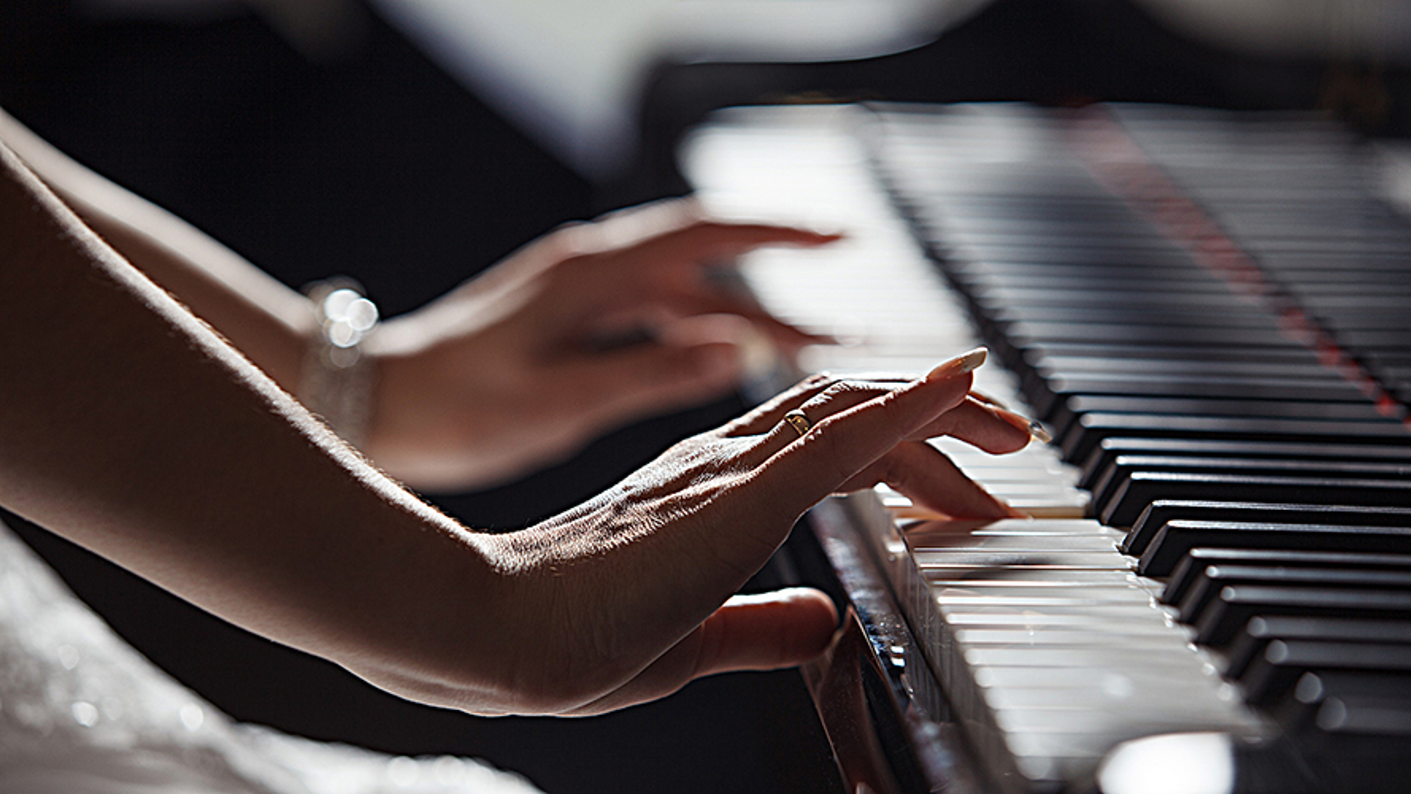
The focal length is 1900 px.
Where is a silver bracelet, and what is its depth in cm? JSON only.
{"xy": [340, 359], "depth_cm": 69.6}
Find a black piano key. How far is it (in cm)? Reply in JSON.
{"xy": [1224, 429], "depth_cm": 47.9}
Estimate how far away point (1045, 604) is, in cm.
40.4
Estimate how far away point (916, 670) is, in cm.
40.1
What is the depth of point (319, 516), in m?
0.395
